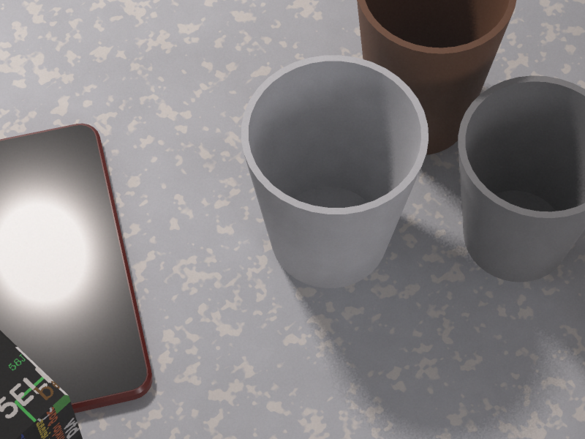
Straight-line distance, the cup at (436, 68) to the point at (291, 176): 3.6 in.
The depth of the cup at (436, 68) is 25.4 in.
The depth of the point at (540, 227) is 24.8 in.
